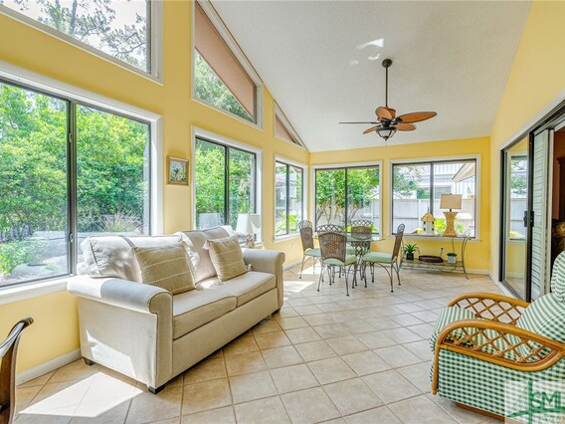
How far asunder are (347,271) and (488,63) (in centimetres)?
366

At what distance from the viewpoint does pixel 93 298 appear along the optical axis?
7.43ft

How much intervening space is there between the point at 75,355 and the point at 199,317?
1.19m

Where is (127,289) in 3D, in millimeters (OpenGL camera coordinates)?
(-1089, -544, -2080)

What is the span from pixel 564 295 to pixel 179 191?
11.6ft

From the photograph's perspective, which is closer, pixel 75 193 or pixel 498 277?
pixel 75 193

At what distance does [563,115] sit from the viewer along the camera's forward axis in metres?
2.70

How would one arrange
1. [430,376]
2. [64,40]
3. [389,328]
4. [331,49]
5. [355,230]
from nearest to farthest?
1. [430,376]
2. [64,40]
3. [389,328]
4. [331,49]
5. [355,230]

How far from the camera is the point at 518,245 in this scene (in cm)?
400

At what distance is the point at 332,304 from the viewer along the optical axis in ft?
12.7

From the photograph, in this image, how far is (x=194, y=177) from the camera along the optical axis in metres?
3.74

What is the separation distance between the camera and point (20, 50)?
2208 mm

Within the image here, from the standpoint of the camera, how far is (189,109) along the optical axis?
3664 millimetres

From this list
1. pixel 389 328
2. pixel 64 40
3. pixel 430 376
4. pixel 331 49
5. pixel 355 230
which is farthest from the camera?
pixel 355 230

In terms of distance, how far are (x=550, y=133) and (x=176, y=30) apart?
4342 mm

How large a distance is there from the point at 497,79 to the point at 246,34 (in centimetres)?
374

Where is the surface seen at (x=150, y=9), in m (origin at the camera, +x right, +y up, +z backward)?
(-1.46, 2.25, -3.27)

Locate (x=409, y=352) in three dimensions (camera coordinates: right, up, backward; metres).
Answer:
(1.14, -1.26, -2.58)

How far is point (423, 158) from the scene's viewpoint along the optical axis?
5.88 metres

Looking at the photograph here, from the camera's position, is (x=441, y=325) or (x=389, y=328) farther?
(x=389, y=328)

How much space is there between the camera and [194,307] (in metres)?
2.33

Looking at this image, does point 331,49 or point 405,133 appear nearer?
point 331,49

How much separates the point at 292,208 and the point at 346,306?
10.4 feet
